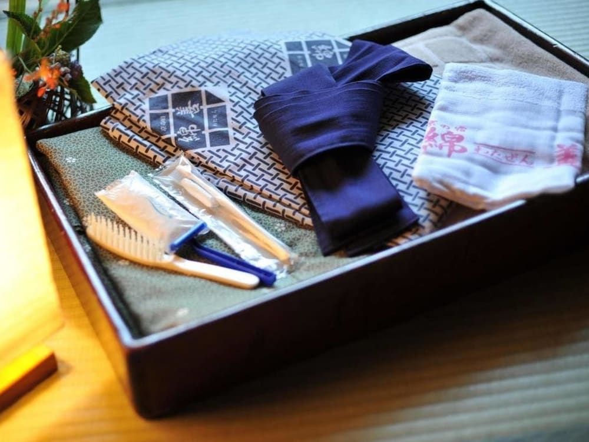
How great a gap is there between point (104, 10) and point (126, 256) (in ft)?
3.03

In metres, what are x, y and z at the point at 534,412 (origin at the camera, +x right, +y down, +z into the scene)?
(0.28, 0.23, 0.84)

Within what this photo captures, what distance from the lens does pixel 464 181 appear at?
35.3 inches

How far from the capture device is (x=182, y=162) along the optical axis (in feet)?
3.29

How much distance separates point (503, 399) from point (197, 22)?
1.09m

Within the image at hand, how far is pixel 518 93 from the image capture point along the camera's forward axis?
3.40 ft

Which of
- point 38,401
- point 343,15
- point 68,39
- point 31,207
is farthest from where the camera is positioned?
point 343,15

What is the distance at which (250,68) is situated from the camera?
1145 millimetres

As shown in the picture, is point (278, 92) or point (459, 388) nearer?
point (459, 388)

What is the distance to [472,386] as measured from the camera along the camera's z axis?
0.87m

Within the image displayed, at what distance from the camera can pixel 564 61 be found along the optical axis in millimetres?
1162

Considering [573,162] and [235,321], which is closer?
[235,321]

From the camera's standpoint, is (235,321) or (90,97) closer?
(235,321)

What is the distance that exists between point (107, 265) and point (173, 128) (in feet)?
0.87

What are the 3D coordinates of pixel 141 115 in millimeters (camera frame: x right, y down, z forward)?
(-230, -157, 1059)

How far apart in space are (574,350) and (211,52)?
716 millimetres

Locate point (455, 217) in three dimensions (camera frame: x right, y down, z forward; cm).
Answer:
(21, 0, 91)

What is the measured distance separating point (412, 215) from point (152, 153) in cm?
39

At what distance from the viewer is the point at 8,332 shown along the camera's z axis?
30.8 inches

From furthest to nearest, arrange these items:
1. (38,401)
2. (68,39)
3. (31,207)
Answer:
(68,39) > (38,401) > (31,207)

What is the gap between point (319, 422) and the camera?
32.7 inches

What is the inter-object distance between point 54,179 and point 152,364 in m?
0.38

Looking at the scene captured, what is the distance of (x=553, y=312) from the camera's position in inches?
37.6
